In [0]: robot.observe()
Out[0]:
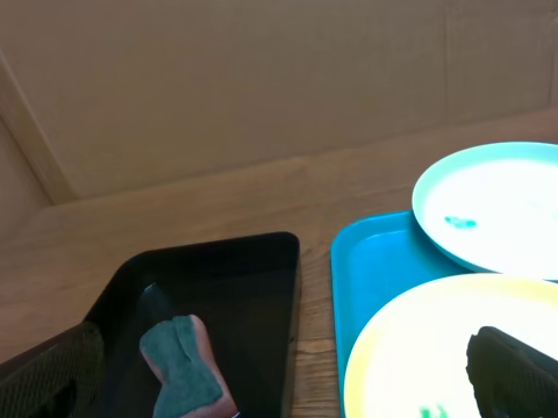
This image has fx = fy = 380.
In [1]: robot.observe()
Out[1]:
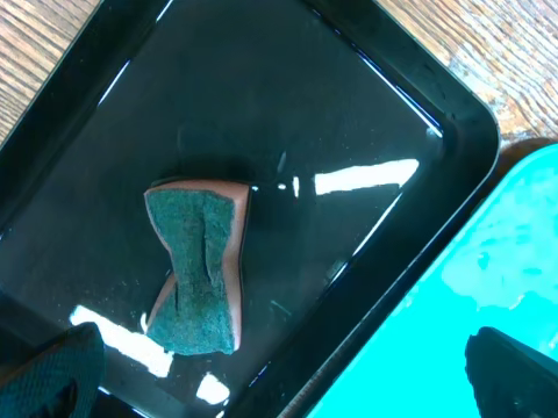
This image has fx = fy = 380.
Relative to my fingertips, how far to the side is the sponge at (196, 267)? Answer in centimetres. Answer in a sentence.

The arm's lateral step to align the jaws with the sponge at (196, 267) is 4.6 cm left.

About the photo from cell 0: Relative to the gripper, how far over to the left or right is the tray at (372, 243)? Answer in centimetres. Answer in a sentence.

The left-right offset of the tray at (372, 243) with respect to the end effector is 8.4 cm right.

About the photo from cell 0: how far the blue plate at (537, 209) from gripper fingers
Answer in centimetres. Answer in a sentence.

From the end effector fingertips to the blue plate at (537, 209) it is 33.8 cm.

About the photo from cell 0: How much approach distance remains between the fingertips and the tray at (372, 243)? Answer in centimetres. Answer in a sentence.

The forward distance from the fingertips along the gripper's pointing direction to the tray at (372, 243) is 25.2 cm.

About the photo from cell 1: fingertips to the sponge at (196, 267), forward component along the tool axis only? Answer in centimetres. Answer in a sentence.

For the fingertips to be even with the sponge at (196, 267), the arm must advance 9.0 cm.

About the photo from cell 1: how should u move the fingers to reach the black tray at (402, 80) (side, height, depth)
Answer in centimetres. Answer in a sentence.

The end effector reaches the black tray at (402, 80) with its fingertips after moving 6.5 cm right, 4.5 cm up and 15.0 cm forward.

